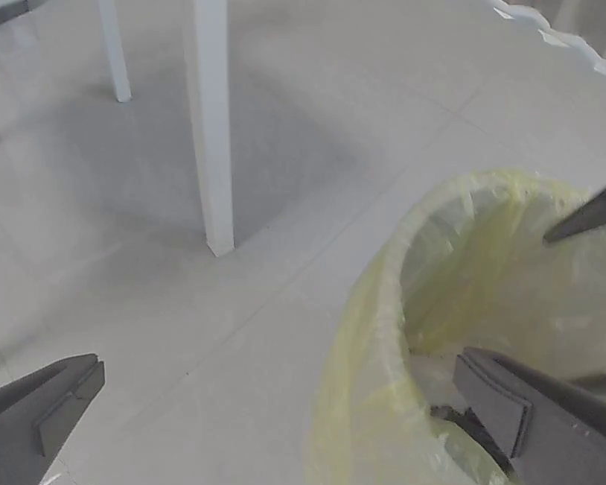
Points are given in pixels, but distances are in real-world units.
Going straight from point <325, 0> to point <333, 302> covers 88.8 cm.
Depth comparison of point <95, 184> and point <283, 27>: the farther is point <283, 27>.
For point <74, 111> versus point <380, 423>, the deeper object is point <74, 111>.
The photo places point <325, 0> at a depth of 94.9 cm.
The estimated depth of point <446, 137> from the camera is 64.8 cm.
